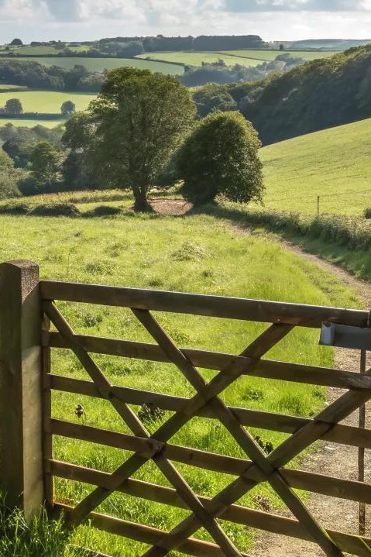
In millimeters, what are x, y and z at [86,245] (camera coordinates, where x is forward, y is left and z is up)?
(26010, 3447, 1167)

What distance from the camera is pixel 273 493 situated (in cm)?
748

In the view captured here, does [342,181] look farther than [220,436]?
Yes

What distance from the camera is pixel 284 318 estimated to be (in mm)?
4292

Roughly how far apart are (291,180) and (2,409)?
193 ft

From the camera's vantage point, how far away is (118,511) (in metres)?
6.33

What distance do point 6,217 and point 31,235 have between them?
1312 cm

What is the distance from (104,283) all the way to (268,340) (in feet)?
49.0

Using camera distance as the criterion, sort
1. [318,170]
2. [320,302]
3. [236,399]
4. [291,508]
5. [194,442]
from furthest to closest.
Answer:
[318,170] > [320,302] > [236,399] > [194,442] > [291,508]

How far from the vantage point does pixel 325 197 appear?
49034 millimetres

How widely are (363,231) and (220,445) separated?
22.8 meters

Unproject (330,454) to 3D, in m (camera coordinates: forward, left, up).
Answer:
(8.54, -1.63, -1.95)

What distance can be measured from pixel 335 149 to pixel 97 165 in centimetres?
2563

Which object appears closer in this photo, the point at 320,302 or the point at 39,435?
the point at 39,435

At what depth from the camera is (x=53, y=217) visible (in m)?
43.0

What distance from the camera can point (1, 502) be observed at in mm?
5568

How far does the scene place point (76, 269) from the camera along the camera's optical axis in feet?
65.6

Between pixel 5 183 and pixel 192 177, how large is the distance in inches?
967

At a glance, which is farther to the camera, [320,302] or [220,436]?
[320,302]

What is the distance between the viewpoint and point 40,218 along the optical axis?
1579 inches

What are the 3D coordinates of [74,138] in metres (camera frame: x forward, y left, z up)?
(64.84, 9.75, 12.39)

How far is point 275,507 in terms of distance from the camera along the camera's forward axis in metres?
7.18

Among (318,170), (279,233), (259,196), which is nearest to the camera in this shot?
(279,233)
